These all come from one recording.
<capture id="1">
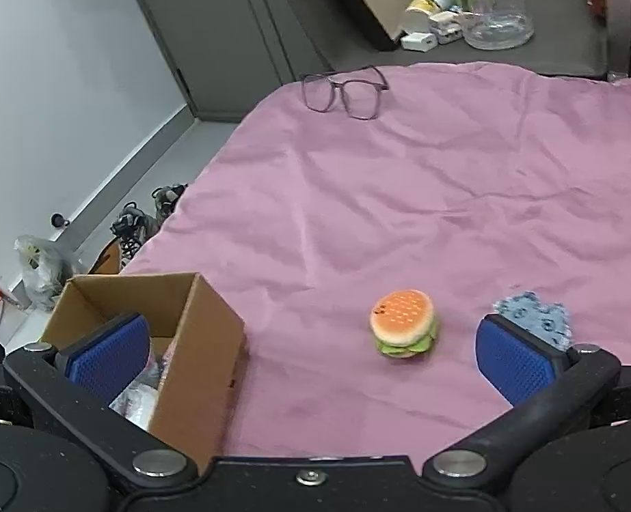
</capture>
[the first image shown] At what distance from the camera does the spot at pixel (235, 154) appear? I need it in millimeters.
661
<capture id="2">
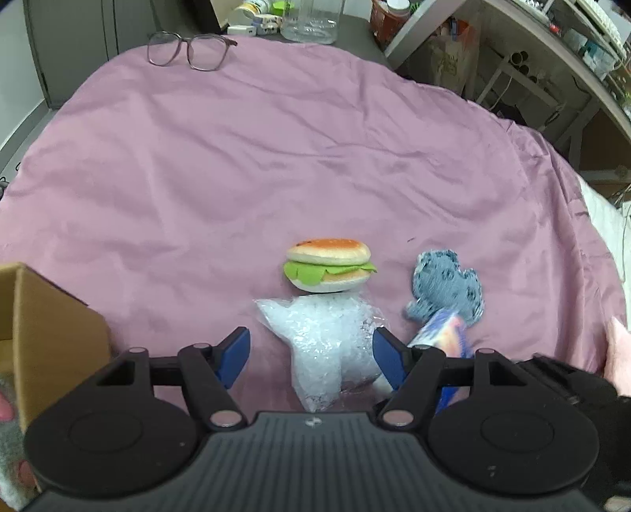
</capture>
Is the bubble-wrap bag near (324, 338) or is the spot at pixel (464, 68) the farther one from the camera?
spot at pixel (464, 68)
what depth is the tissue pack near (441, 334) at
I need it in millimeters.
153
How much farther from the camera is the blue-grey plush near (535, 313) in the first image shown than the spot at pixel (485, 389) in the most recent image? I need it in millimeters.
289
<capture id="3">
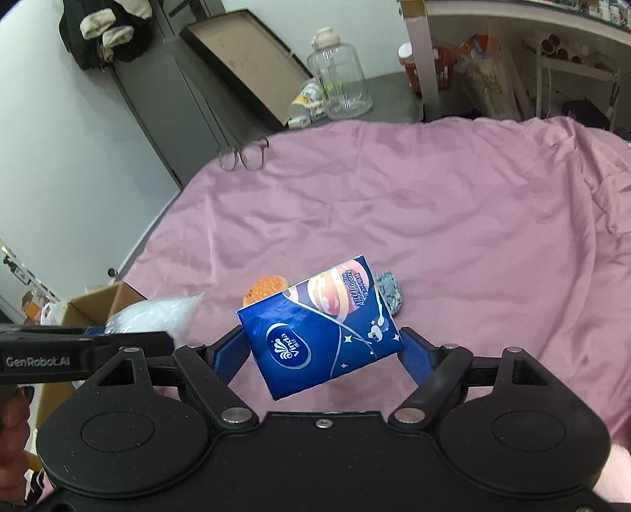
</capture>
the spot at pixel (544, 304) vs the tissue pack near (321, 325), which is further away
spot at pixel (544, 304)
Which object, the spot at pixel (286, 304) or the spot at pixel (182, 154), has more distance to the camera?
spot at pixel (182, 154)
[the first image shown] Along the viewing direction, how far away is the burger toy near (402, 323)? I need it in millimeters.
381
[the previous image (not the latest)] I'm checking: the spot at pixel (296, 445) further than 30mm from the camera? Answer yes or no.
yes
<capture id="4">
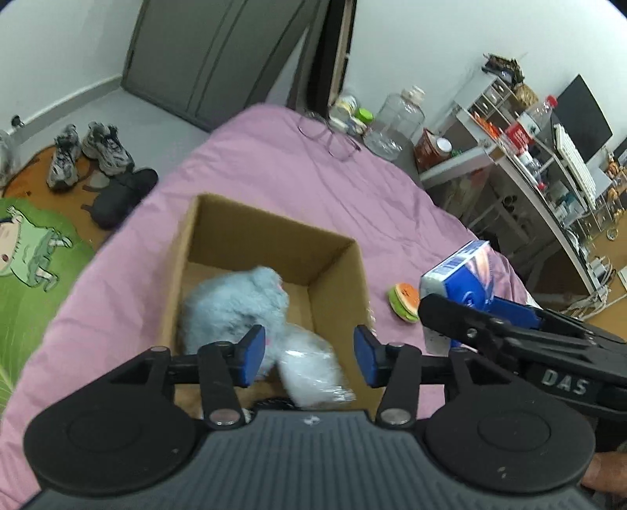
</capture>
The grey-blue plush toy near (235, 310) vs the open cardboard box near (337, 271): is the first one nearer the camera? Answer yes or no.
yes
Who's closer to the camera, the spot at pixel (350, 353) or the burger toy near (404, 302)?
spot at pixel (350, 353)
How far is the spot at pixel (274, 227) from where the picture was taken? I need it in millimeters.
257
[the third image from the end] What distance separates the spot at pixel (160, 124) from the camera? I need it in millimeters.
237
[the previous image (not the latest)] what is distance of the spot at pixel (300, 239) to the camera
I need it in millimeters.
360
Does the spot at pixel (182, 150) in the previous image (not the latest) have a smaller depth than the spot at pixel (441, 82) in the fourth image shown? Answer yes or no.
no
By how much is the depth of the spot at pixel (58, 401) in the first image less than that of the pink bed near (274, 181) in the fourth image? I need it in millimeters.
351
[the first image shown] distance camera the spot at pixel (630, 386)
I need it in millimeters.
81
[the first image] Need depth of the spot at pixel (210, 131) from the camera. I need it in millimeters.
1732
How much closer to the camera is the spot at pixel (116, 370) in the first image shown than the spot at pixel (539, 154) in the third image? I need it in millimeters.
207
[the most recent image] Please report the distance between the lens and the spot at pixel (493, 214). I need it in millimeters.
977
